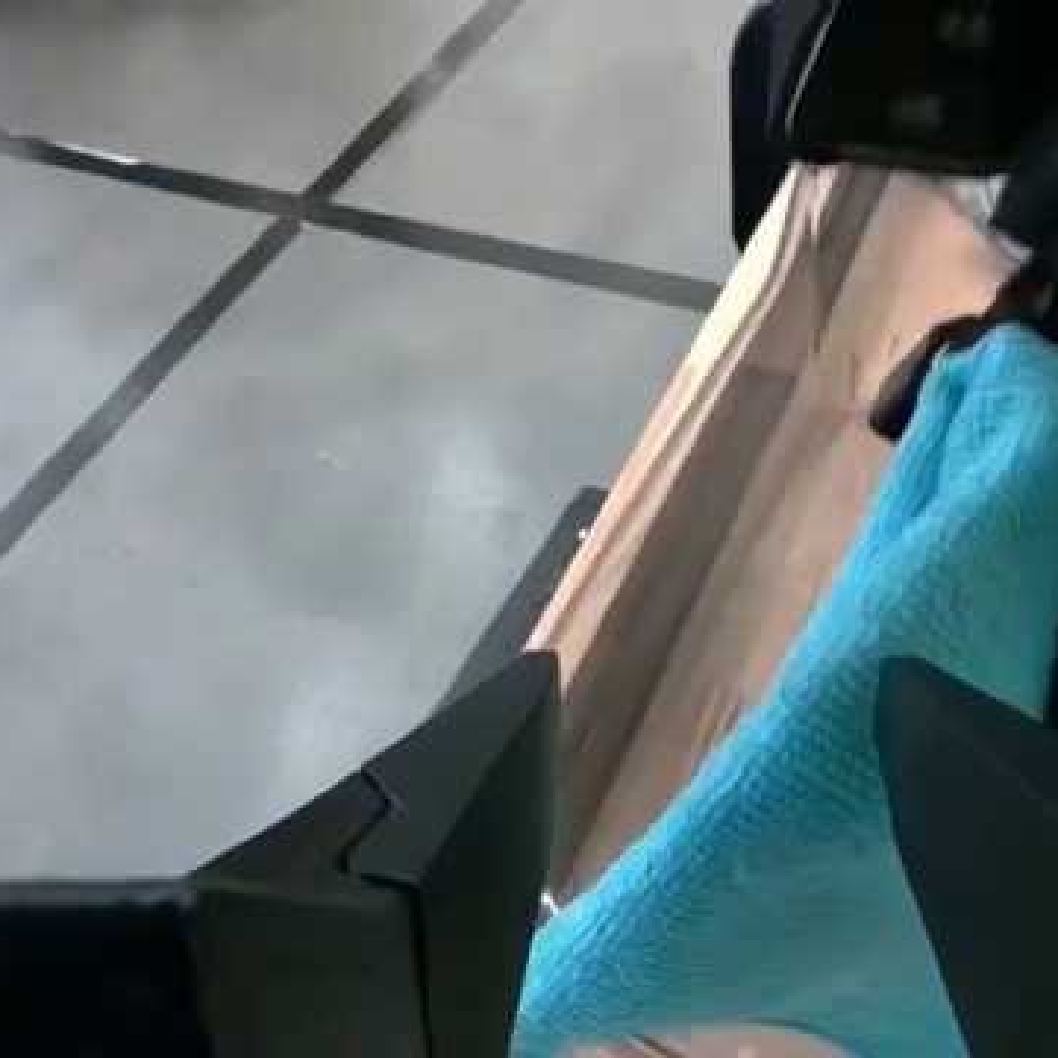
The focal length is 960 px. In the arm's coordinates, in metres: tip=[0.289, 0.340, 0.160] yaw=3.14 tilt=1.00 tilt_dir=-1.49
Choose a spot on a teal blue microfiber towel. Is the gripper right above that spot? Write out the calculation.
Teal blue microfiber towel: pixel (745, 924)
Spot straight below the gripper: (748, 763)
Gap right in the image ≈ -0.003 m
Gap up in the image ≈ -0.015 m
Image right, in the arm's axes = (cos(yaw), sin(yaw)) = (cos(3.14), sin(3.14)) = (-1.000, 0.002)
Image up, in the arm's axes = (-sin(yaw), cos(yaw)) = (-0.002, -1.000)
Move = gap right × image right + gap up × image up = -0.003 × (-1.000, 0.002) + (-0.015) × (-0.002, -1.000) = (0.003, 0.015) m
Goal = tip + move = (0.289, 0.340) + (0.003, 0.015) = (0.292, 0.355) m
Distance to move = √(0.003² + 0.015²) = 0.015 m
Lined up (within 0.02 m)? 0.015 < 0.02, so yes
